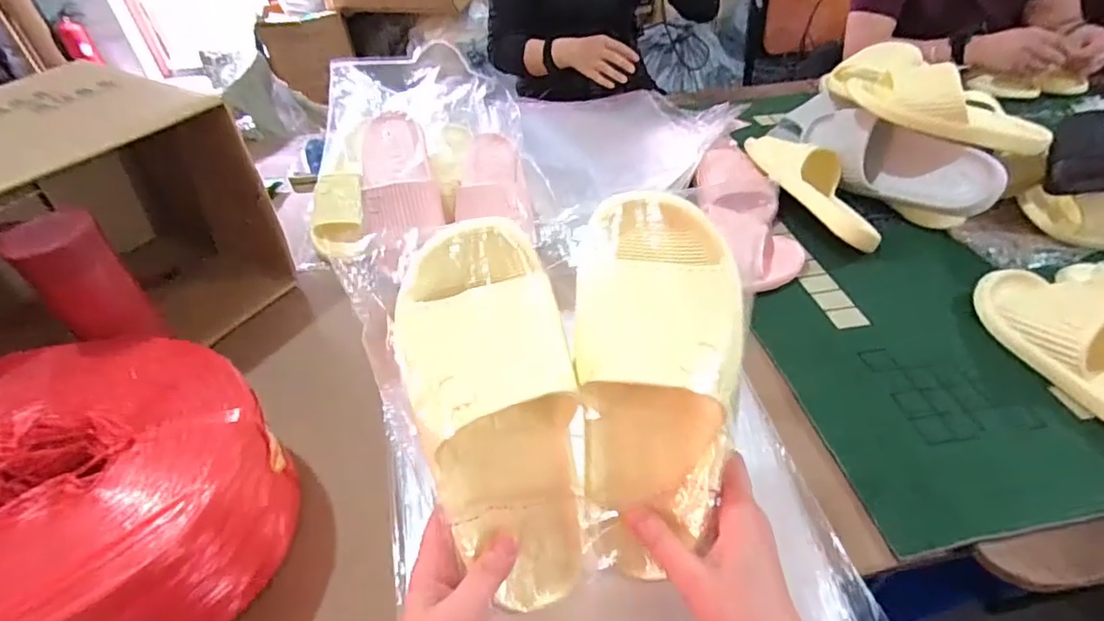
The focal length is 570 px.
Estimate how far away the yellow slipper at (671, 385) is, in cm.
35.7
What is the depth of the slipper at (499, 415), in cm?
35.5
